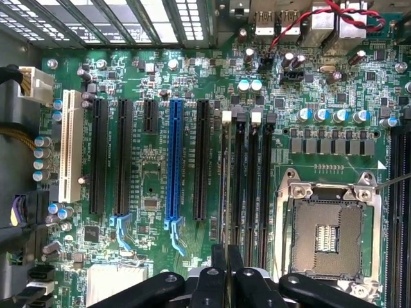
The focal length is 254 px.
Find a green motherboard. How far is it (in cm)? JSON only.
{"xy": [154, 193], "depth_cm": 20.0}
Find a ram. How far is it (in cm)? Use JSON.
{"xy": [226, 193], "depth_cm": 19.2}
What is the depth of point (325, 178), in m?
0.190
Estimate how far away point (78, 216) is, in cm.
20.4
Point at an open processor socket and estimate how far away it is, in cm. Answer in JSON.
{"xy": [324, 234], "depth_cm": 18.8}
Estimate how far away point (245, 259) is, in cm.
19.2
